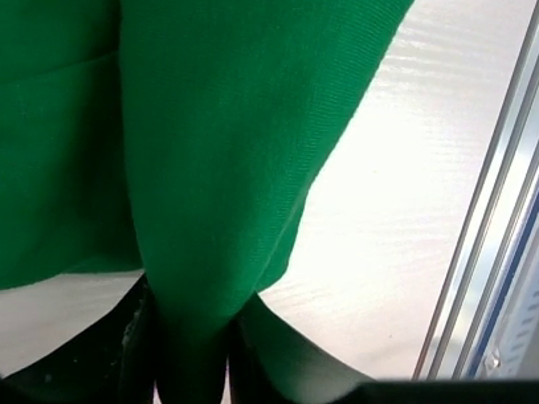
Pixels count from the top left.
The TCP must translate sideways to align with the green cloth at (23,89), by 4 cm left.
